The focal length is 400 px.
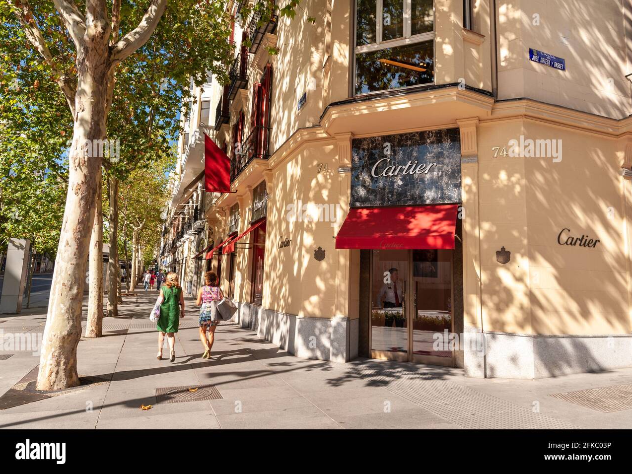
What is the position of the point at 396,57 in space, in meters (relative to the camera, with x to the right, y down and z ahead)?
(1.78, -3.95, 8.79)

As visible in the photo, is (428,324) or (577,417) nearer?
(577,417)

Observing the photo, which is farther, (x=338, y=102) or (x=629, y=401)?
(x=338, y=102)

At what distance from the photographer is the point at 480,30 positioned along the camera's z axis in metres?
8.59

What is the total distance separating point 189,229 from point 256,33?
24.4 m

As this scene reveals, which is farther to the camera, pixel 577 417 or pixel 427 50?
pixel 427 50

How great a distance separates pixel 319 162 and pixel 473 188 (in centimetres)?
365

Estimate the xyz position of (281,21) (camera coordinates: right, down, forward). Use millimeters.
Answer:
(-1091, -6780, 12492)

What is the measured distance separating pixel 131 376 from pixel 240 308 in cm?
840

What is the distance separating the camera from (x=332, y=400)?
5.95 meters

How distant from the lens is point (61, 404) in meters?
5.50

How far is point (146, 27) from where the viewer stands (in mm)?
7178

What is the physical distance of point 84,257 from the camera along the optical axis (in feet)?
21.2

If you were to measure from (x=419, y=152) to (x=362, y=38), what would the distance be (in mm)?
3029

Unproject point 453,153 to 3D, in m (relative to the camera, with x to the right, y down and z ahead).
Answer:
(2.94, -1.79, 8.52)

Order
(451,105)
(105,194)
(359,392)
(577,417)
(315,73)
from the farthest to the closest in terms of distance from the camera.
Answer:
(105,194) → (315,73) → (451,105) → (359,392) → (577,417)

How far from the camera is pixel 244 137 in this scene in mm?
17026

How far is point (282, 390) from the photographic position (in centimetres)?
647

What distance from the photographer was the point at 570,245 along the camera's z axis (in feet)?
26.5

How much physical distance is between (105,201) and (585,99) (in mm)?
28589

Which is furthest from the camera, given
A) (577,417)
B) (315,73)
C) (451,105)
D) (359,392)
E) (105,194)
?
(105,194)

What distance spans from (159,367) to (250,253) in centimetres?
755

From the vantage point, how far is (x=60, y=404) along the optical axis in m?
5.52
